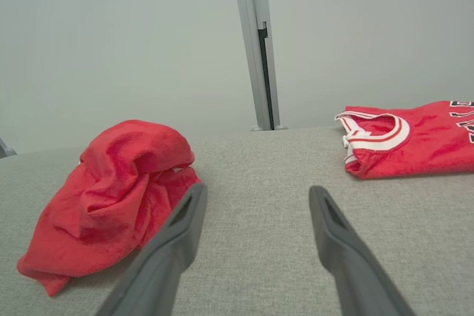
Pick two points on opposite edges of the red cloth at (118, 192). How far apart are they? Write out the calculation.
Actual size ≈ 17.0 cm
Edge pixels: (41, 283), (173, 129)
Size in pixels = √((173 - 41)² + (283 - 129)²) = 203 px
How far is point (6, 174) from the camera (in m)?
0.441
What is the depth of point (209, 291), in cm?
19.6
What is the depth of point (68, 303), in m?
0.204
